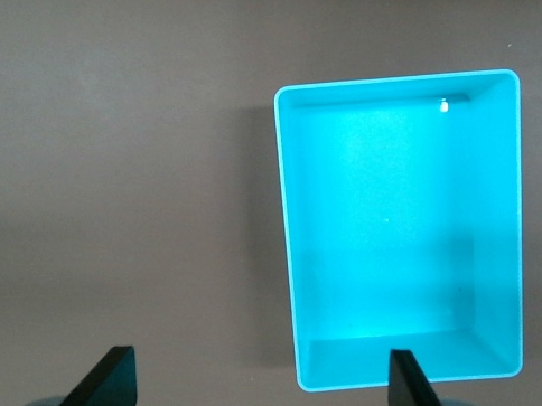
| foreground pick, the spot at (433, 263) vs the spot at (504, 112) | the spot at (504, 112) |
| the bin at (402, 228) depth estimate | 52.5 cm |
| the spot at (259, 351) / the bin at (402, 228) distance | 24.0 cm |
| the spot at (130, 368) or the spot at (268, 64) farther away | the spot at (268, 64) |
